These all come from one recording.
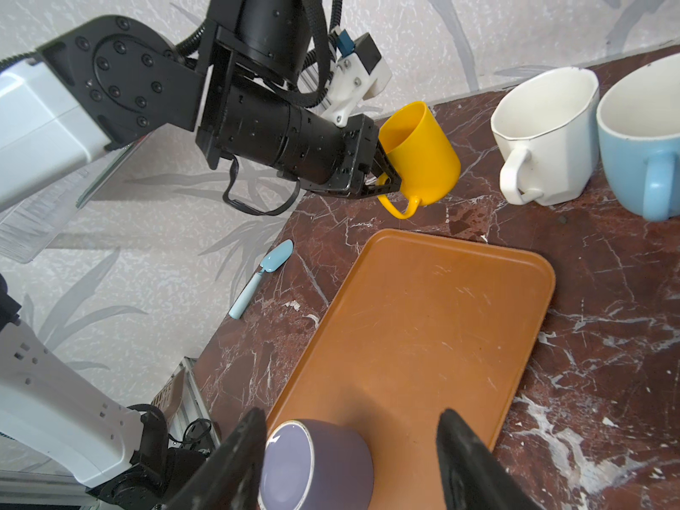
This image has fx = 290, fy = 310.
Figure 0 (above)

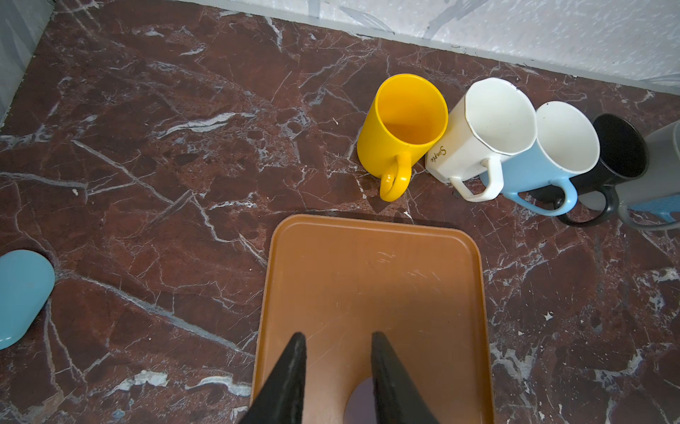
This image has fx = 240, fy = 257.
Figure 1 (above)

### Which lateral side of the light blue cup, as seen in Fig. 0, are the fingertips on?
left

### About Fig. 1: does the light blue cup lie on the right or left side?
right

